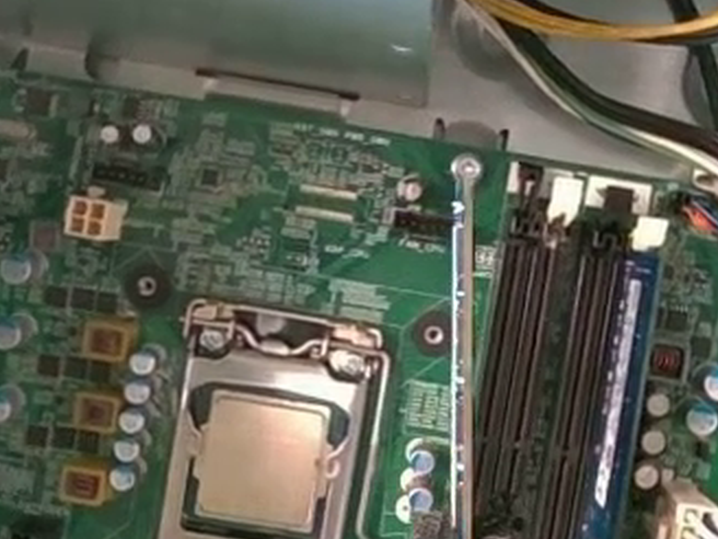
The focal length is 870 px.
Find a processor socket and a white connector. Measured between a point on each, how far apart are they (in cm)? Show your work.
Processor socket: pixel (274, 445), depth ≈ 21.9 cm
White connector: pixel (684, 515), depth ≈ 20.3 cm
Offset in the image plane ≈ 9.9 cm
Depth offset = 21.9 − 20.3 = 1.6 cm
Straight-line distance = √(offset in the image plane² + depth offset²) = √(9.9² + 1.6²) = 10.0 cm
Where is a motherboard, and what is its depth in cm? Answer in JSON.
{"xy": [143, 347], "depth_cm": 22.2}
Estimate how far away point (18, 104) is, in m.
0.23
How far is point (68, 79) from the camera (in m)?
0.23
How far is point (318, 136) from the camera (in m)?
0.23
